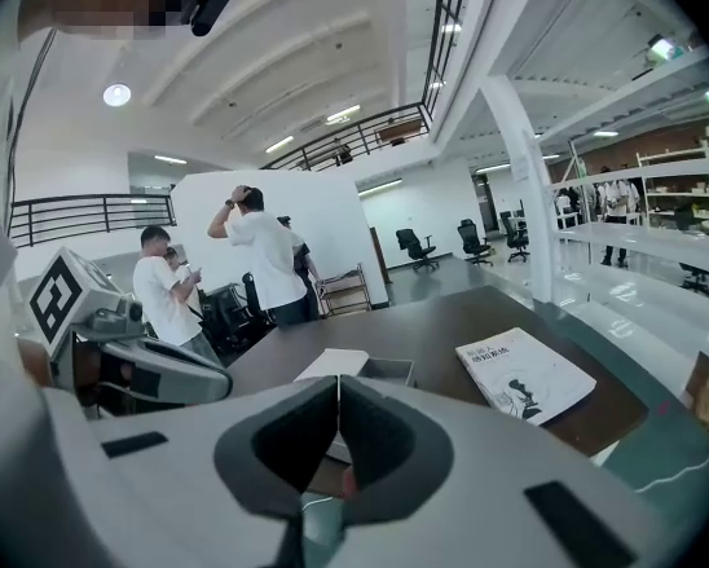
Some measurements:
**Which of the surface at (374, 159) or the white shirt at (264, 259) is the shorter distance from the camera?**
The white shirt at (264, 259), it seems.

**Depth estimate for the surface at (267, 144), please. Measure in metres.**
I'd estimate 4.404 metres.

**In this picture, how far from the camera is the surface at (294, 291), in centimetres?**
It's roughly 127.4 centimetres from the lens.

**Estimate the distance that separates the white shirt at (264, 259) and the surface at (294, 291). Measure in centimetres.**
Estimated: 29.2 centimetres.

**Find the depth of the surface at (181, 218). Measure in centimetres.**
It's about 311.2 centimetres away.

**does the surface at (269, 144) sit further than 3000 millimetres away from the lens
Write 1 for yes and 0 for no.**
1

